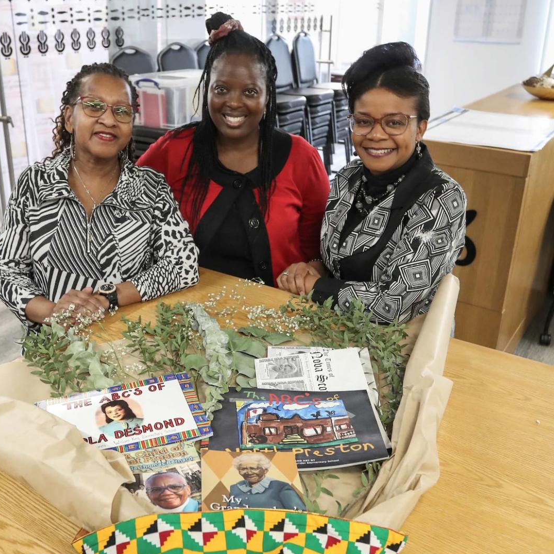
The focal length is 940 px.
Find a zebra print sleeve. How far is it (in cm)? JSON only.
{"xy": [15, 255], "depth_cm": 203.6}
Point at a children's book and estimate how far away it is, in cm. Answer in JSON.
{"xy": [302, 426], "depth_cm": 157.3}
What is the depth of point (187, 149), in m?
2.32
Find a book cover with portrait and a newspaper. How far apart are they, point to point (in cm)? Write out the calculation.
Book cover with portrait: pixel (136, 413), depth: about 161.1 cm
Newspaper: pixel (311, 370), depth: about 170.5 cm
Gap across the image: about 31.5 cm
Depth gap = 170.5 - 161.1 = 9.4 cm
Distance = sqrt(gap across the image^2 + depth gap^2) = sqrt(31.5^2 + 9.4^2) = 32.9 cm
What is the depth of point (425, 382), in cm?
156.5
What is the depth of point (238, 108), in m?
2.21
